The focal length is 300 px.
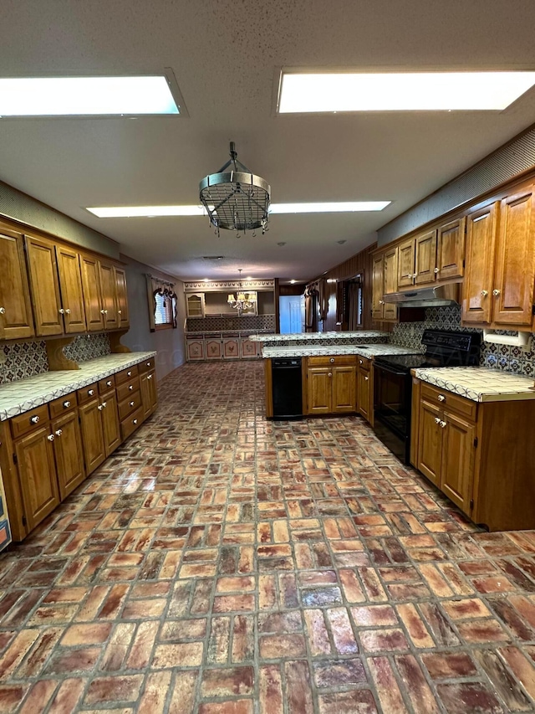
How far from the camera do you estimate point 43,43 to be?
122cm

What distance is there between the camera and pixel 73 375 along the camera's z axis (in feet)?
9.30

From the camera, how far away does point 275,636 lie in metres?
1.33

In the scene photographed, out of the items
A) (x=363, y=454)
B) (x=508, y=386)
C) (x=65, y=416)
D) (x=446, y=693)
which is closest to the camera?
(x=446, y=693)

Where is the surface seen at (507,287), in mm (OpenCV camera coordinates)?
(1603, -463, 1982)

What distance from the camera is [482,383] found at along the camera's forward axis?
200cm

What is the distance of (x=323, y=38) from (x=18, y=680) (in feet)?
9.46

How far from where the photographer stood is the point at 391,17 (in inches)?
45.1

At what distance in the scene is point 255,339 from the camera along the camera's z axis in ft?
14.9

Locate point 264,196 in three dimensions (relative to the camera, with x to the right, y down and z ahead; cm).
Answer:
(-2, -105, 194)

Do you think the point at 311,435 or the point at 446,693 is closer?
the point at 446,693

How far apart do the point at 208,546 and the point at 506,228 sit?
2843 millimetres

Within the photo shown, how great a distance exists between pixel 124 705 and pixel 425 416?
2.39 metres

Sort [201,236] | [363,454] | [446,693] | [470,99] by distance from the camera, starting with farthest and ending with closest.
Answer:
[201,236], [363,454], [470,99], [446,693]

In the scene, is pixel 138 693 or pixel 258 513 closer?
pixel 138 693

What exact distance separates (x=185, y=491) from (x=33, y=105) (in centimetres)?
267

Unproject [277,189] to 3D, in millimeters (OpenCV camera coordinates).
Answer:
(96, -1536, 2730)

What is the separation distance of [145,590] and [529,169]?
3236 millimetres

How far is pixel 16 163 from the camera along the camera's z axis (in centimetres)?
209

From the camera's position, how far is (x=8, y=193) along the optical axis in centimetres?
246

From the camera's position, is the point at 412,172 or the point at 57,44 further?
the point at 412,172

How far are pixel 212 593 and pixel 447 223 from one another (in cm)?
320

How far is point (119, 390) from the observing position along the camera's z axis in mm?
3336
